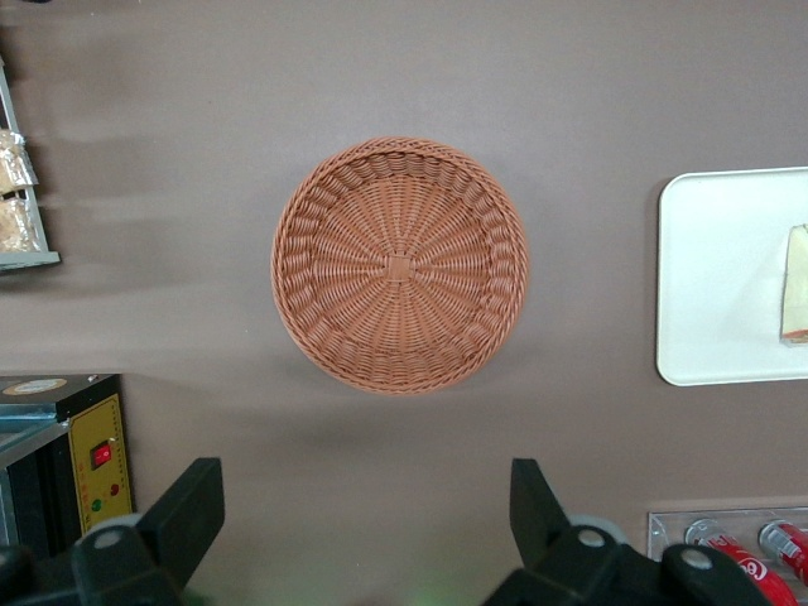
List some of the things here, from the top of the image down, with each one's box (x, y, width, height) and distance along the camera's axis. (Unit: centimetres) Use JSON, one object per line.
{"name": "gray rack", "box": [0, 57, 61, 214], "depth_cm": 56.1}
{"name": "round wicker basket", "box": [271, 138, 257, 256], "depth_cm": 60.1}
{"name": "white rectangular tray", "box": [656, 168, 152, 218], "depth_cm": 60.4}
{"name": "plastic wrapped bread", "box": [0, 197, 42, 55], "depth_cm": 57.6}
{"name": "black yellow machine", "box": [0, 375, 133, 183], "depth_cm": 53.2}
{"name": "clear plastic tray", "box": [648, 508, 160, 97], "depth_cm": 66.2}

